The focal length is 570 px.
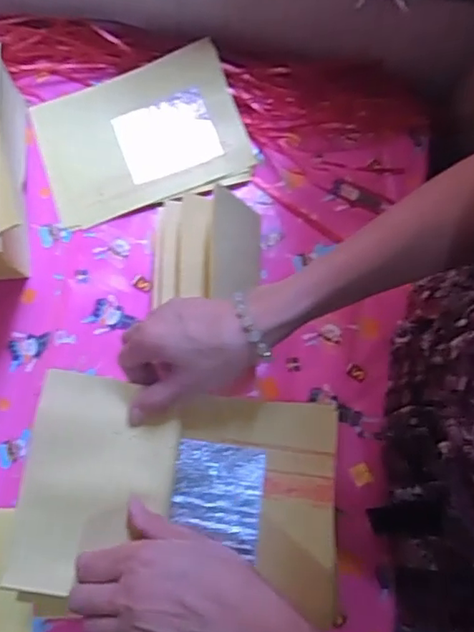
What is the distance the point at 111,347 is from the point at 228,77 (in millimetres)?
350

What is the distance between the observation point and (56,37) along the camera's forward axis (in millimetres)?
669

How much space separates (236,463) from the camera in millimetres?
447

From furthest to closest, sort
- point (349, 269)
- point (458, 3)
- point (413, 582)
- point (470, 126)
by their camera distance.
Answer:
point (470, 126), point (458, 3), point (413, 582), point (349, 269)

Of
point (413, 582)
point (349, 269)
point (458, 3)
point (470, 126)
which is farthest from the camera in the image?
point (470, 126)

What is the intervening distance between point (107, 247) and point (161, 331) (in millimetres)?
278

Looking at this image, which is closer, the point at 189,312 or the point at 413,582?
the point at 189,312

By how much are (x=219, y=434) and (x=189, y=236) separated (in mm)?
211

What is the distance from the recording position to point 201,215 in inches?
22.57

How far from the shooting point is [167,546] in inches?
14.43

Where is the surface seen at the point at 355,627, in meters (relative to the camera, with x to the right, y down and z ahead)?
(0.112, 0.305, 0.585)

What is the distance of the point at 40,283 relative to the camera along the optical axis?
2.087 ft

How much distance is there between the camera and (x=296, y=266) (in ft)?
2.185

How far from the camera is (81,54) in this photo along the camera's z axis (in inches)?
26.60

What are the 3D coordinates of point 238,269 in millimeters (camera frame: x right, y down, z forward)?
(-3, -49, 590)

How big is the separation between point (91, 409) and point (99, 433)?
0.019 meters

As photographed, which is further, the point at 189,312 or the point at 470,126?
the point at 470,126

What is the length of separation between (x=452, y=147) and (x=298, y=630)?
56.0 centimetres

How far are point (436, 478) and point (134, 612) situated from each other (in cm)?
25.3

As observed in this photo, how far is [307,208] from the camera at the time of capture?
684mm

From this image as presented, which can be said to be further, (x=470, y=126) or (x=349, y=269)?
(x=470, y=126)

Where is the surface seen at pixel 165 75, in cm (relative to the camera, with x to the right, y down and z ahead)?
(-8.8, -28.4, 66.8)

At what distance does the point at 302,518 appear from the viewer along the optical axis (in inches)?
17.35
